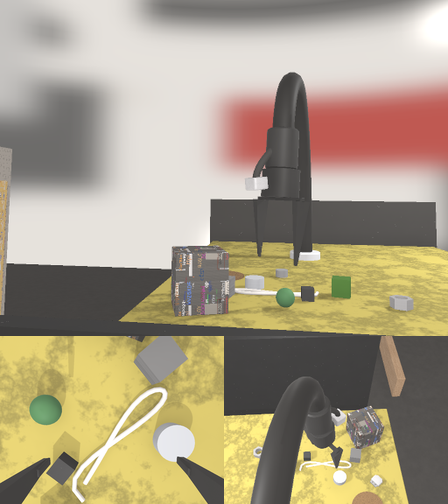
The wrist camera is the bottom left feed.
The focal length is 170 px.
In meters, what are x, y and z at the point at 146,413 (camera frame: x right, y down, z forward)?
(0.040, -0.007, 0.197)

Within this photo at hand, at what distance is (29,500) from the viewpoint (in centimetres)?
20.8

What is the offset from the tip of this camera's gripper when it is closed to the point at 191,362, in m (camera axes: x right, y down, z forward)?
(0.087, -0.097, 0.053)

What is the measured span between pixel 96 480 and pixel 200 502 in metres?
0.130

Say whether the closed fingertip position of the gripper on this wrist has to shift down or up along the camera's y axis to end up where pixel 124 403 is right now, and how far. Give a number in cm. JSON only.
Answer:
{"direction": "up", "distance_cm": 5.2}

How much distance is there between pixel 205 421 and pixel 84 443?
0.471 feet

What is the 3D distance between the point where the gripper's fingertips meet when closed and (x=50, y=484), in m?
0.111

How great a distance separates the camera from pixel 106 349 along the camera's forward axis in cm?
18.8

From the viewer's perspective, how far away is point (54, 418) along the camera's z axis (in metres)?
0.172

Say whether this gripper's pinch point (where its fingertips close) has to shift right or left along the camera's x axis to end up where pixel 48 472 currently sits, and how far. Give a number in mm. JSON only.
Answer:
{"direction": "left", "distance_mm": 69}

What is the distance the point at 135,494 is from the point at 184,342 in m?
0.184

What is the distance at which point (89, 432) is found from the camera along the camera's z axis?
7.83 inches

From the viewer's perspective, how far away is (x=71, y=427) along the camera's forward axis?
0.650 ft

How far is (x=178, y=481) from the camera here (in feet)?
0.678

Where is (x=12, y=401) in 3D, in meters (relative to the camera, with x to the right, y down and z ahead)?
(-0.113, -0.021, 0.194)

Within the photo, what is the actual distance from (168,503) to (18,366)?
237 mm

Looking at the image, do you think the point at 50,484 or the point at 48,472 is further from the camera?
the point at 50,484

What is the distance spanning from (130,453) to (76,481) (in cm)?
7.1

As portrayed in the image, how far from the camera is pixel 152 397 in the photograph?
0.195 m

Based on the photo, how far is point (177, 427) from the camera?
0.585 ft

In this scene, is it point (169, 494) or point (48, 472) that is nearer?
point (48, 472)

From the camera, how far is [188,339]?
0.188 meters

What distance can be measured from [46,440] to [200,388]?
0.611 ft

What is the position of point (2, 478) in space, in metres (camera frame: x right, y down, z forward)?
(-0.131, 0.070, 0.205)
